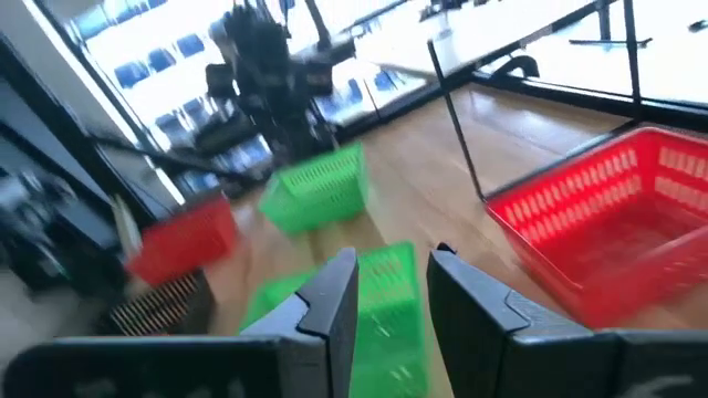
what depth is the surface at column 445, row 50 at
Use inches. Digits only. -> 14.3
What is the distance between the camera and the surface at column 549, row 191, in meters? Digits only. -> 0.297
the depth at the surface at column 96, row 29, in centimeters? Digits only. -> 181.7
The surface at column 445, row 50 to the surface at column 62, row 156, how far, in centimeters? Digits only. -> 70.6
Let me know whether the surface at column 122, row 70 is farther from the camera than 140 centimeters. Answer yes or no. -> yes
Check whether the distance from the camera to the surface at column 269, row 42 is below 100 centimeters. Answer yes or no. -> yes
